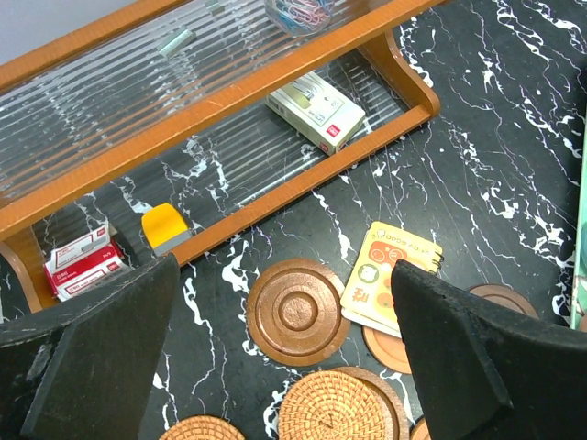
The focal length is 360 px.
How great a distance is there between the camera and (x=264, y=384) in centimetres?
36.0

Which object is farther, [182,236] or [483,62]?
[483,62]

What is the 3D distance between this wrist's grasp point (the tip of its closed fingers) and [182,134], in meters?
0.169

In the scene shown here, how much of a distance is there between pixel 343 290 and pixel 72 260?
283 mm

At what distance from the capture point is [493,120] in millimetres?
441

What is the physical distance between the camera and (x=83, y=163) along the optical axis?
26.7 centimetres

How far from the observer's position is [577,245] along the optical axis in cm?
37.9

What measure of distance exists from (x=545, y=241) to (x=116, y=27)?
47.7cm

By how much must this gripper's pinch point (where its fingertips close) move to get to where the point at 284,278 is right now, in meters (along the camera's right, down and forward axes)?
(0.000, 0.040, 0.234)

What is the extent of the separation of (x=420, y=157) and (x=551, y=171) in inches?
6.00

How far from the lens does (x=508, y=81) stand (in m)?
0.458

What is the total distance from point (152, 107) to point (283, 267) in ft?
0.659

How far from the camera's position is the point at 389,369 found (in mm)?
359

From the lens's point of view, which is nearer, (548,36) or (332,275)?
(332,275)

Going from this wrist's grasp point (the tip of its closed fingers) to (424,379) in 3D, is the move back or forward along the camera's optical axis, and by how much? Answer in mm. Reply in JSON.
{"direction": "back", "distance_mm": 37}

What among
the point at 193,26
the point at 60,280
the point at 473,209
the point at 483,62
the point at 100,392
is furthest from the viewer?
the point at 483,62

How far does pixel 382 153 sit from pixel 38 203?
0.351 metres

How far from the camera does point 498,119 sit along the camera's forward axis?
44.2cm

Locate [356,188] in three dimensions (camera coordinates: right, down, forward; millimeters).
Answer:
(81, -40, 421)

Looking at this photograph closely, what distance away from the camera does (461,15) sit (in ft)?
1.624

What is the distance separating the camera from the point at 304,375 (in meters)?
0.362

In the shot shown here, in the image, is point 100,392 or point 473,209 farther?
point 473,209

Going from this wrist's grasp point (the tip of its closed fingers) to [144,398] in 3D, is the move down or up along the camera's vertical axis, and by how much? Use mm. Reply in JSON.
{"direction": "down", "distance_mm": 39}

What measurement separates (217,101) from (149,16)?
0.357 ft

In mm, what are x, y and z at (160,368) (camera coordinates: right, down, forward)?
(-131, 150, 369)

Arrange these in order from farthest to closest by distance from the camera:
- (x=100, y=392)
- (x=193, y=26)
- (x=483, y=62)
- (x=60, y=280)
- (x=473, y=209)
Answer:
(x=483, y=62) → (x=473, y=209) → (x=60, y=280) → (x=193, y=26) → (x=100, y=392)

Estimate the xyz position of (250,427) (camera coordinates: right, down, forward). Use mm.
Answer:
(-35, 201, 348)
